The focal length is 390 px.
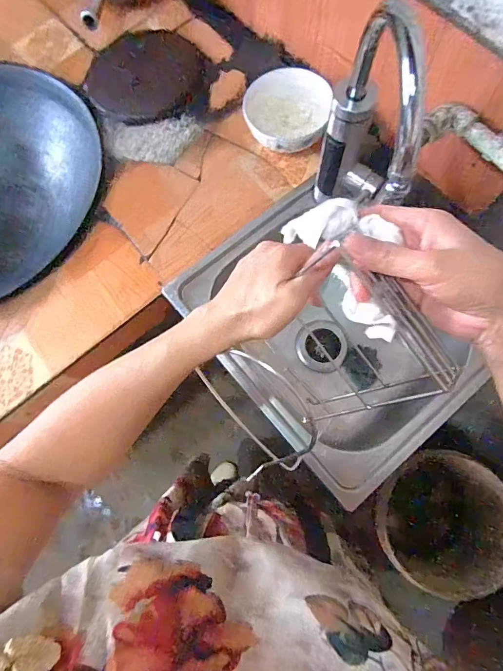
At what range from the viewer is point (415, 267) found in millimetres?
263

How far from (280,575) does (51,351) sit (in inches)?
21.37

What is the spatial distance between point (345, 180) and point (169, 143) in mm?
349

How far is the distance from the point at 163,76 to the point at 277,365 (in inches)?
24.18

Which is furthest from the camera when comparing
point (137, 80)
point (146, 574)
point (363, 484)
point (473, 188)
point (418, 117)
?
point (137, 80)

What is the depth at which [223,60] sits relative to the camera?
77.0cm

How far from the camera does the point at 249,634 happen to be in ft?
0.746

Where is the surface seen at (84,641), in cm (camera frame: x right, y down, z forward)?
(-8.6, 15.7, 19.8)

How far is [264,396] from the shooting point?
59.3 centimetres

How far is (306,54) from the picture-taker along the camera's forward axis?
71.3cm

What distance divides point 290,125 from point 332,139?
19.2cm

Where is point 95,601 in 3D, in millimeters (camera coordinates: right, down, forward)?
(-87, 148, 215)

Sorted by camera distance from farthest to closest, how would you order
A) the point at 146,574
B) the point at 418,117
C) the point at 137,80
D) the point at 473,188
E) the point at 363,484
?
the point at 137,80, the point at 473,188, the point at 363,484, the point at 418,117, the point at 146,574

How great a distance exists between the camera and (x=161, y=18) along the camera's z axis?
791 mm

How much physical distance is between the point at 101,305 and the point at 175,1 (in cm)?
65.7

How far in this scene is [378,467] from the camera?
542mm

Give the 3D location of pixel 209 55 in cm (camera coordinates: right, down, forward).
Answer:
(-8.4, -56.0, 77.3)

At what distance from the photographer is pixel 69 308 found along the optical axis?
66.8 centimetres

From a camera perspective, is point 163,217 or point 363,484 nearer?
point 363,484

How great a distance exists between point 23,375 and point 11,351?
0.049 meters

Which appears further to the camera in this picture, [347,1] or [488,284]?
[347,1]

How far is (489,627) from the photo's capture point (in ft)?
2.147

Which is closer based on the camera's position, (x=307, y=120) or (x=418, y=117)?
(x=418, y=117)
